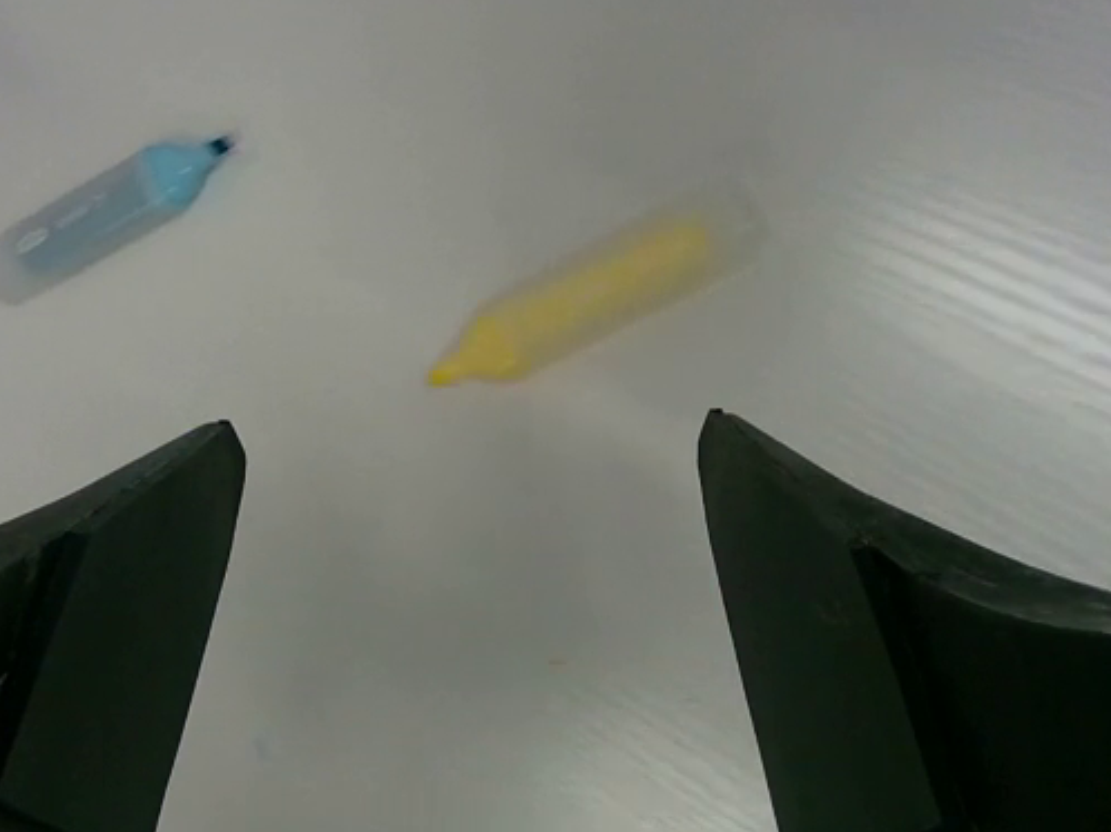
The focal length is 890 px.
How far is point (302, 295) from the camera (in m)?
0.277
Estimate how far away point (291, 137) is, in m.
0.282
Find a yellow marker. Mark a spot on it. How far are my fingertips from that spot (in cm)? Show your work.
Where the fingertips would meet: at (468, 438), depth ≈ 14.9 cm
Yellow marker: at (677, 250), depth ≈ 23.3 cm
Ahead = object depth − fingertip depth = 23.3 − 14.9 = 8.4 cm
Right of the fingertips ≈ 5.2 cm
Down from the fingertips ≈ -3.8 cm
Distance = √(ahead² + right² + down²) = √(8.4² + 5.2² + (-3.8)²) = 10.6 cm
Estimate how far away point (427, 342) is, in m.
0.263
